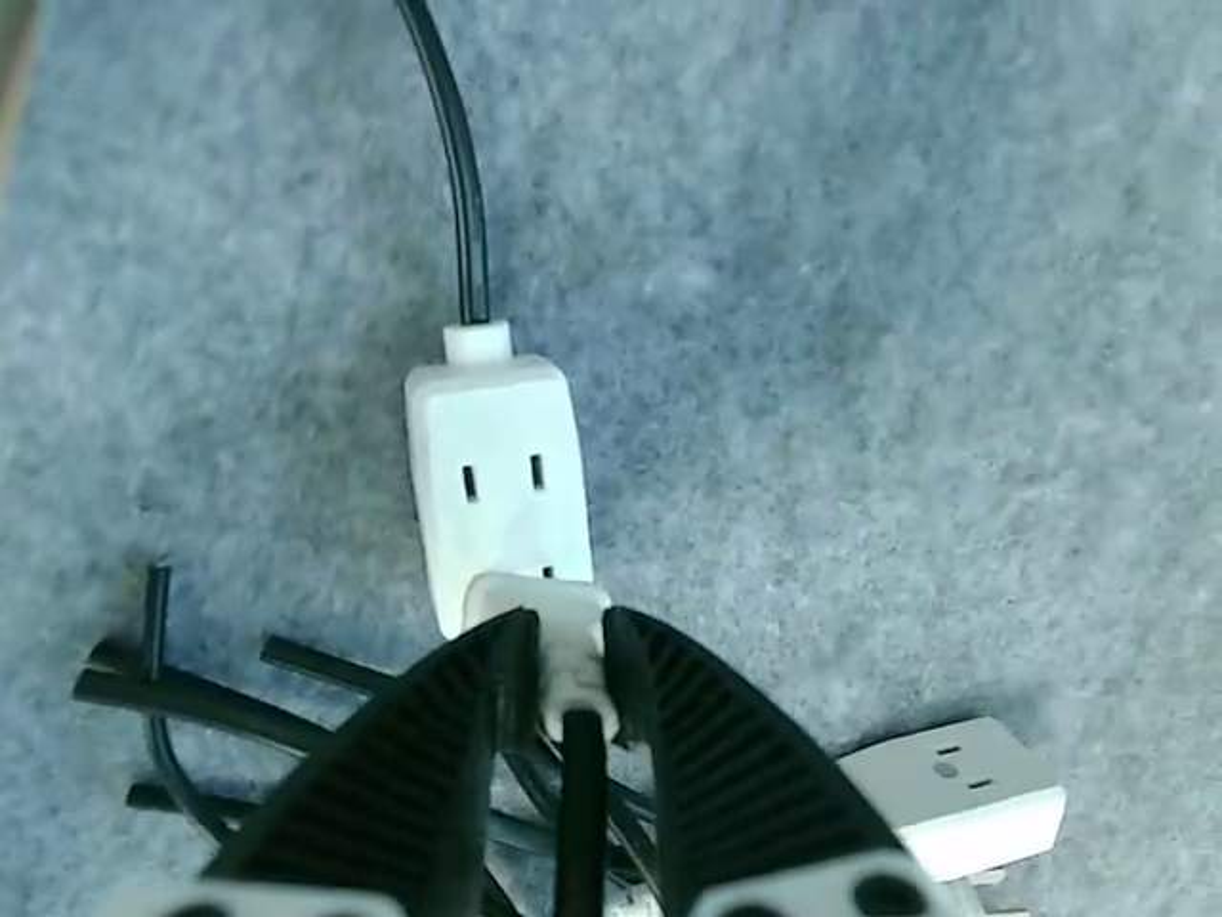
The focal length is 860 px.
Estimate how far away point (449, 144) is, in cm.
13.6
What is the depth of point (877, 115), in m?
0.165
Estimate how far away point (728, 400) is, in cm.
17.6
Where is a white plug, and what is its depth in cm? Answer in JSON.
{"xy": [493, 447], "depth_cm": 14.8}
